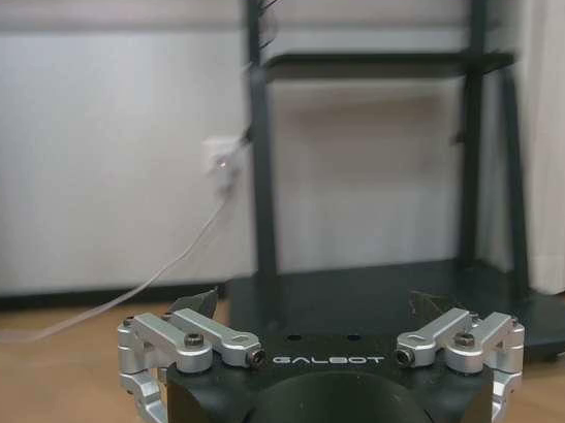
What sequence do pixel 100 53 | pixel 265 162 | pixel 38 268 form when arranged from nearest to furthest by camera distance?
pixel 265 162 → pixel 100 53 → pixel 38 268

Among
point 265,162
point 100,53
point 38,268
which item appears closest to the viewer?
point 265,162

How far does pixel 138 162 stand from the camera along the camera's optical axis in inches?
39.98

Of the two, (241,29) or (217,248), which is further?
(217,248)

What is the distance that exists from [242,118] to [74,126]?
15.94 inches

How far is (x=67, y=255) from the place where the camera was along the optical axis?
3.439 feet

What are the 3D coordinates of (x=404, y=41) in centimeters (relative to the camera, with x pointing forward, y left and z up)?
(100.9, -31.0, 43.4)

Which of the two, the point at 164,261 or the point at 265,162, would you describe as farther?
the point at 164,261

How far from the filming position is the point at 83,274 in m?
1.062

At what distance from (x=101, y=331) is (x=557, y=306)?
1005 mm

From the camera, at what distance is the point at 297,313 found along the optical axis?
83.6 cm

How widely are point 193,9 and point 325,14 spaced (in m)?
0.319

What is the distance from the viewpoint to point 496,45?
39.94 inches

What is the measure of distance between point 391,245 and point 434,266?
12.5 cm

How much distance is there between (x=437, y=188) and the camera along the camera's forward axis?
3.605 feet

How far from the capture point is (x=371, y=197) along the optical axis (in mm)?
1087

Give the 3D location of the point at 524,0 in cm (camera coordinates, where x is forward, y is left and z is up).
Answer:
(88.7, -54.9, 48.1)

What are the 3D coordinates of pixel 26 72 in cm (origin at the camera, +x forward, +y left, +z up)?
(95.2, 60.1, 32.7)

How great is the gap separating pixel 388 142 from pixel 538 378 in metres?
0.623

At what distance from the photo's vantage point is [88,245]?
104.7 cm

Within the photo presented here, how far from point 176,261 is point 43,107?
0.489 m

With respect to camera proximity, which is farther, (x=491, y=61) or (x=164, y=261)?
(x=164, y=261)

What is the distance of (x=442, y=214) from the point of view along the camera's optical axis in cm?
111.5
